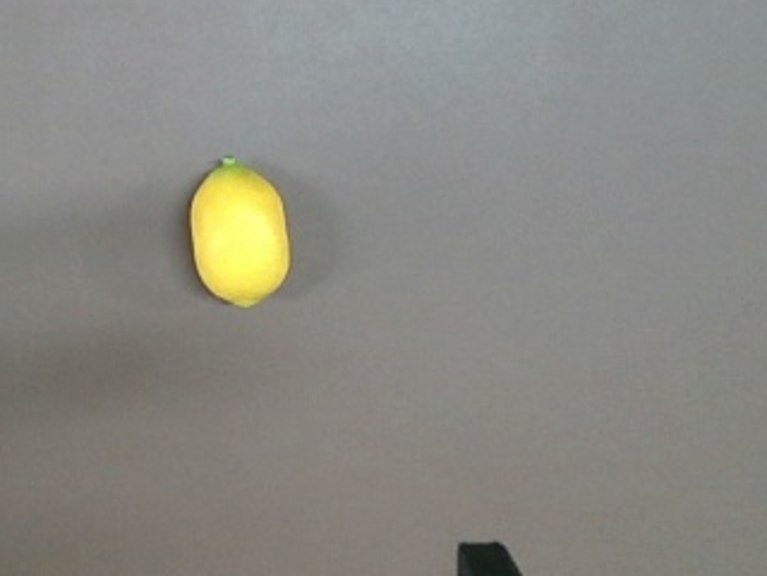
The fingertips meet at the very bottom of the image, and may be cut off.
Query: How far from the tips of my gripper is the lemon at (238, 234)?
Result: Approx. 39.3 cm
